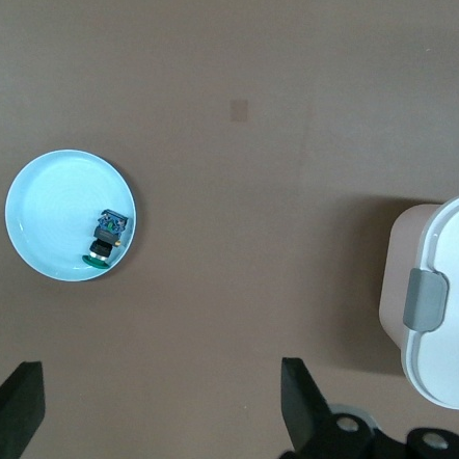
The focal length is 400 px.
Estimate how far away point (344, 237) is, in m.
0.565
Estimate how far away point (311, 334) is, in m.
0.582
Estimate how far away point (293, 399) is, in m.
0.130
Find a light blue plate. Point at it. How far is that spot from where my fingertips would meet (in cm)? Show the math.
Where the fingertips would meet: at (165, 366), depth: about 16.4 cm
Light blue plate: at (58, 194), depth: about 57.6 cm
Ahead = object depth - fingertip depth = 57.6 - 16.4 = 41.2 cm
Right of the fingertips: about -17.8 cm
Down from the fingertips: about -9.0 cm
Straight-line distance = sqrt(ahead^2 + right^2 + down^2) = sqrt(41.2^2 + (-17.8)^2 + (-9.0)^2) = 45.8 cm
